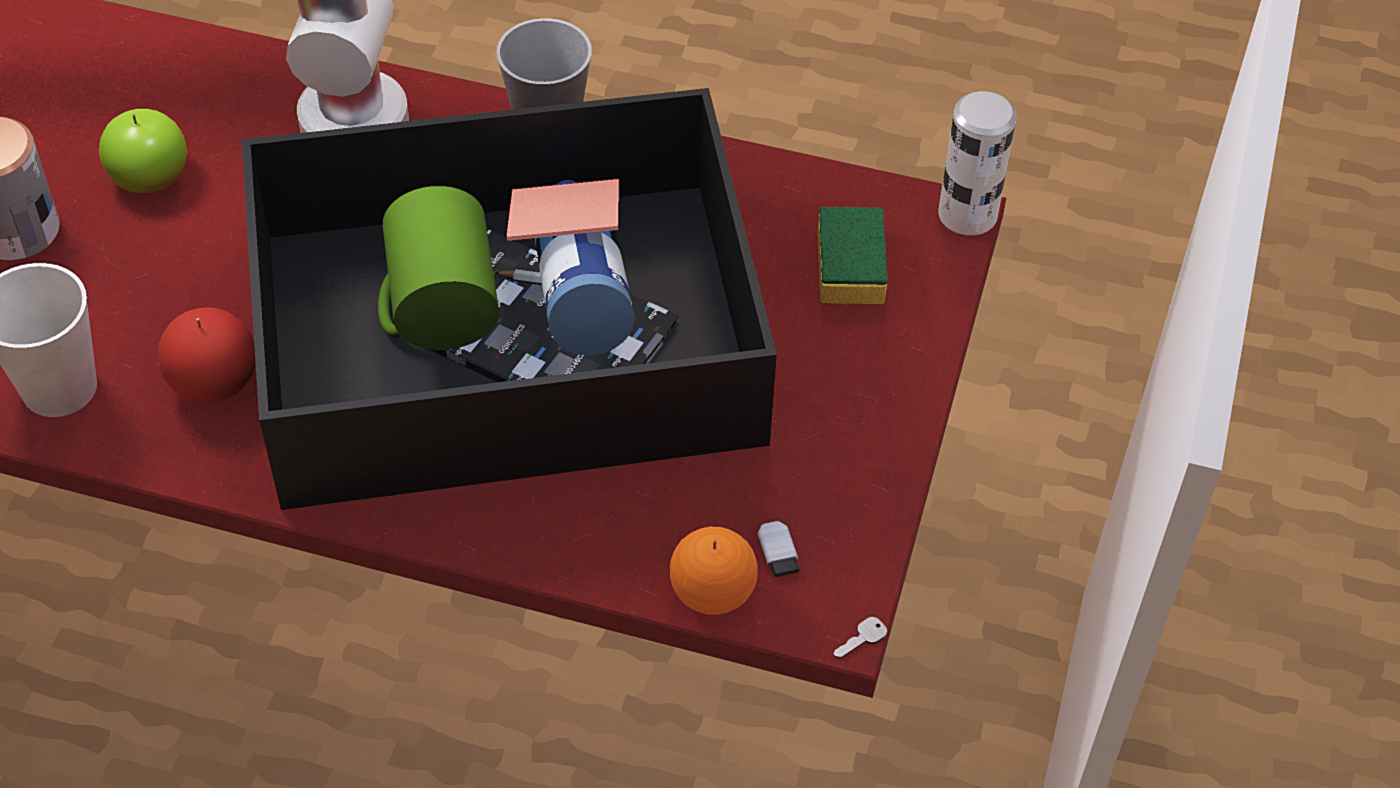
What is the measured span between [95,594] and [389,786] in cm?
41.8

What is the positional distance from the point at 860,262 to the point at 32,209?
0.713 m

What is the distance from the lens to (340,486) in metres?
1.700

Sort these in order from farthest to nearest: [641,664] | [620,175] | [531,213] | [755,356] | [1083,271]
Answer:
1. [1083,271]
2. [641,664]
3. [620,175]
4. [531,213]
5. [755,356]

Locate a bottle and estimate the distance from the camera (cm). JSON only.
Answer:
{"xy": [585, 290], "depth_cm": 169.9}

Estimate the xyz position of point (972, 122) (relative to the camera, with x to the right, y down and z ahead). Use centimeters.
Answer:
(23.1, -23.0, 180.5)

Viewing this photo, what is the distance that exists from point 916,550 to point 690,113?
0.756 m

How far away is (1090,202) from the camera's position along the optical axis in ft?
9.072

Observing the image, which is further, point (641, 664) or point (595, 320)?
point (641, 664)

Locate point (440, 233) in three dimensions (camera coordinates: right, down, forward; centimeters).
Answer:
(-21.4, -13.2, 175.5)

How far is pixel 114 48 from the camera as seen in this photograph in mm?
2033

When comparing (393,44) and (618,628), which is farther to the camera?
(393,44)

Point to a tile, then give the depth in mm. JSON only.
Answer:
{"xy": [564, 210], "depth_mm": 1777}

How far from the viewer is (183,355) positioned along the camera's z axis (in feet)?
5.650

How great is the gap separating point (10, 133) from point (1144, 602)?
1.026 m

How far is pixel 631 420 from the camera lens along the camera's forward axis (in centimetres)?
169.9

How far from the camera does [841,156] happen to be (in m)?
2.807

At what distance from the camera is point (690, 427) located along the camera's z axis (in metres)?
1.720

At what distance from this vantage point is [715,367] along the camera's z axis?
5.458 feet
